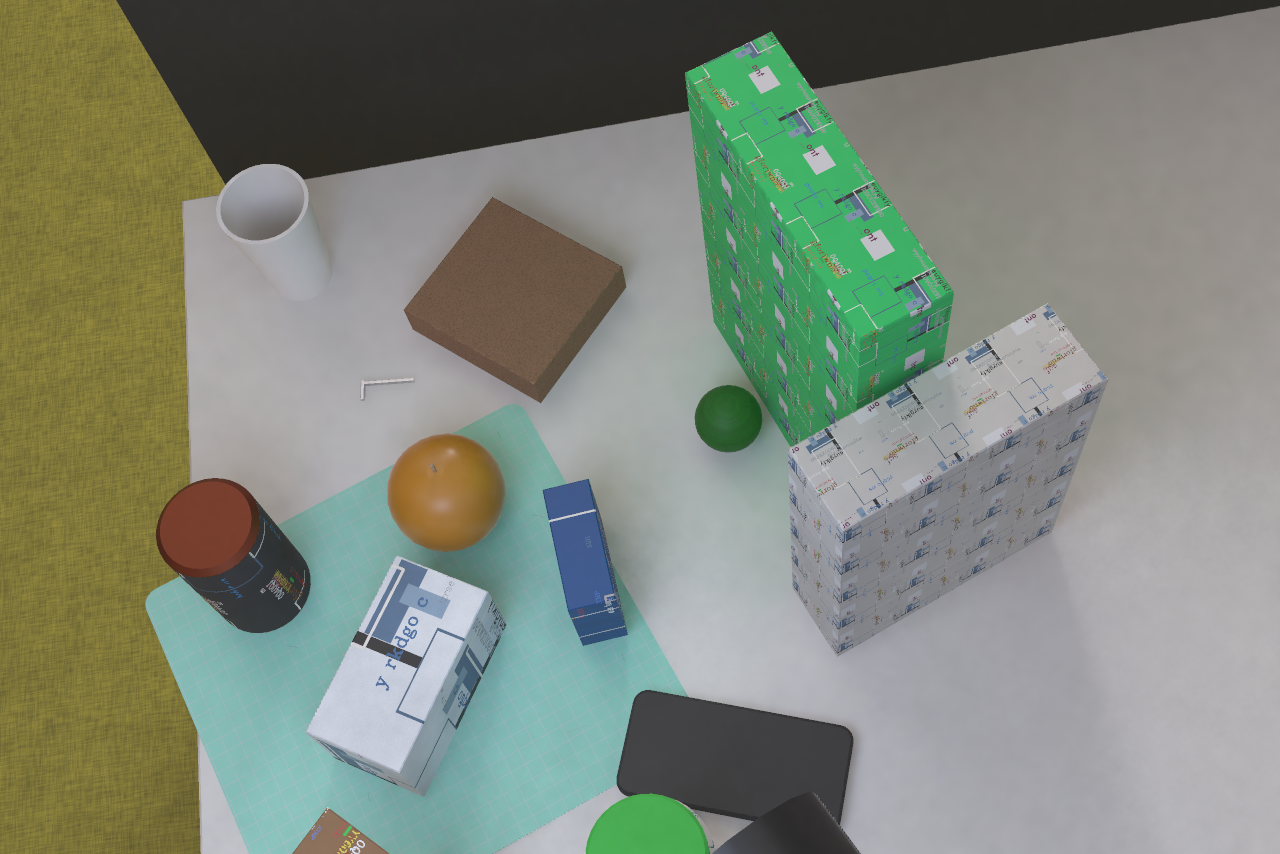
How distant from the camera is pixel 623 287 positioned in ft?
3.898

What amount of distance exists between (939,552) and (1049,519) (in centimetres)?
11.0

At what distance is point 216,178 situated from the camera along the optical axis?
2.046 metres

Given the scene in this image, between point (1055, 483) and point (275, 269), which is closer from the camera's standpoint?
point (1055, 483)

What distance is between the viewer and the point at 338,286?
1218 millimetres

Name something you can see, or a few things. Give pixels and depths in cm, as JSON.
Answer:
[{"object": "phone", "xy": [731, 756], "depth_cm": 103.4}, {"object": "can", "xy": [233, 555], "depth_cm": 100.0}]

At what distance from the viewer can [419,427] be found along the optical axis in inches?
45.77

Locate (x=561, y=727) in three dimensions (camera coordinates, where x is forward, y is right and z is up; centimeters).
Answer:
(106.1, -5.1, -19.5)

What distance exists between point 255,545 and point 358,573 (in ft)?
0.399

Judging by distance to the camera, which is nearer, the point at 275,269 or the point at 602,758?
the point at 602,758

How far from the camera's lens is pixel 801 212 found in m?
0.864

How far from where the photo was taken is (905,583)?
1002 mm

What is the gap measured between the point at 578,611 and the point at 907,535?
220mm

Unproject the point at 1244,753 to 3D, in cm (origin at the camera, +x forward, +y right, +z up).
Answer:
(101.3, 37.5, -20.3)

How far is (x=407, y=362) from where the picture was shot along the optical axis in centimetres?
118.5

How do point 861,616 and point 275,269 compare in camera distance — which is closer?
point 861,616

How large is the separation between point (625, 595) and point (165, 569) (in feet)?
2.963

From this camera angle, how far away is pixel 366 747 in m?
0.995
